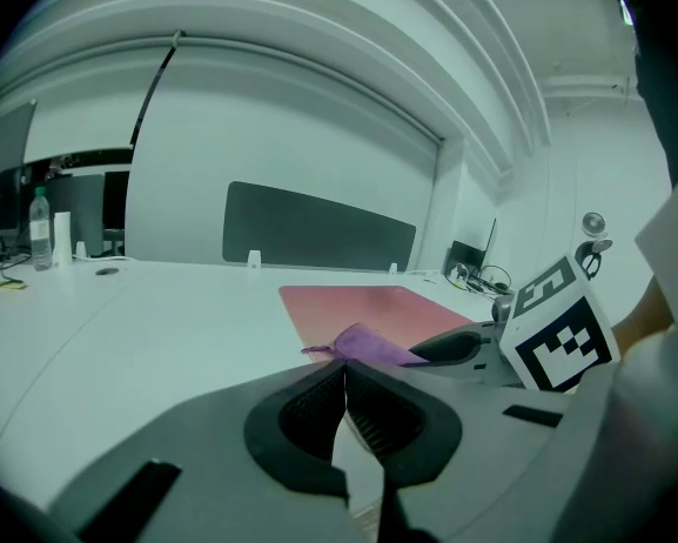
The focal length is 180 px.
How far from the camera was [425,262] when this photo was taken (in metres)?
1.22

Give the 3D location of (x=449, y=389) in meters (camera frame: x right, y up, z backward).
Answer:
(0.050, -0.053, -0.063)

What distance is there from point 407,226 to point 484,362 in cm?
75.0

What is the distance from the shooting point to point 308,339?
9.54 inches

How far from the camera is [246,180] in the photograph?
65.5cm

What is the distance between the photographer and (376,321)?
13.12 inches

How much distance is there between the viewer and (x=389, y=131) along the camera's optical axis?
88.1 cm

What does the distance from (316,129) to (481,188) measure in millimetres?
1421

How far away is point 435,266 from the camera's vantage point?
45.46 inches

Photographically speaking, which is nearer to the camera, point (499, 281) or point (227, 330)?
point (227, 330)

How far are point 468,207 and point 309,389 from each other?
158.6 centimetres

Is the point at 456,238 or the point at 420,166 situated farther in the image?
the point at 456,238

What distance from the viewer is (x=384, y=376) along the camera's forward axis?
81mm

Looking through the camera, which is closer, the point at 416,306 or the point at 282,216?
the point at 416,306

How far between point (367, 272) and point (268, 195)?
1.563 feet

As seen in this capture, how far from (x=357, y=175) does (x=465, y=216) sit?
0.93m

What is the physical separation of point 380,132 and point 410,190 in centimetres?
42.1

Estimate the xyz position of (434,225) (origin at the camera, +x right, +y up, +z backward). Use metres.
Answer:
(0.684, 0.337, -1.166)

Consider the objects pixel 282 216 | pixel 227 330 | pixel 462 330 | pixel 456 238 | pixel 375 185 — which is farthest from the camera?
pixel 456 238

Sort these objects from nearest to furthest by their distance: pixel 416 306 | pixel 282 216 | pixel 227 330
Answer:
pixel 227 330 < pixel 416 306 < pixel 282 216

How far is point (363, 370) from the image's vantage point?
9.0 cm

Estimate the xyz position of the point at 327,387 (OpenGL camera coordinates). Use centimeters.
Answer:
(-0.6, -6.0, -8.2)

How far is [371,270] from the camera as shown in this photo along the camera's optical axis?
2.468 feet
